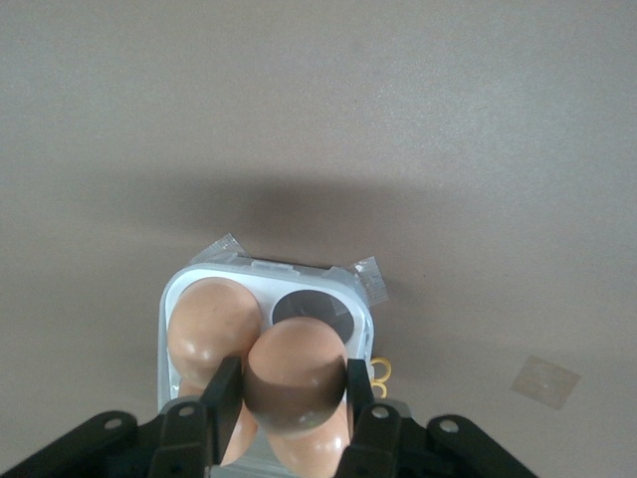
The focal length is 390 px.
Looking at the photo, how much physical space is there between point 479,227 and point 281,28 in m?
0.14

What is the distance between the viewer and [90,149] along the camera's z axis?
21.5cm

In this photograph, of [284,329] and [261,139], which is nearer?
[284,329]

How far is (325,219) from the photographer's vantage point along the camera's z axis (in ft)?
0.67

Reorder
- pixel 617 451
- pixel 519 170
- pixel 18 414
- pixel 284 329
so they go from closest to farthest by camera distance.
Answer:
pixel 284 329
pixel 519 170
pixel 617 451
pixel 18 414

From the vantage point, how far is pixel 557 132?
18.3cm

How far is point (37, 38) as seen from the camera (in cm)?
20.6

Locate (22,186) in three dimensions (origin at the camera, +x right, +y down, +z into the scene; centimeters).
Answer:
(-17.6, -3.2, 22.4)

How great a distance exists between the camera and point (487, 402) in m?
0.21

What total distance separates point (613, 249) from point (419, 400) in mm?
128

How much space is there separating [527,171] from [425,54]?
76 millimetres

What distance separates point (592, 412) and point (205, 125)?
0.26 meters

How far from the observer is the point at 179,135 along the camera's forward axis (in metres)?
0.21

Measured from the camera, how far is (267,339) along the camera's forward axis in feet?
0.51

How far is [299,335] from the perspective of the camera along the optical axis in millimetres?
154

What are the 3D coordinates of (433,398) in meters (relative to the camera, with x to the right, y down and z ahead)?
(0.064, 0.090, 0.217)

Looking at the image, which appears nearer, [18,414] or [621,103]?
[621,103]

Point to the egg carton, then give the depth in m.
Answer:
(267,299), 0.184 m
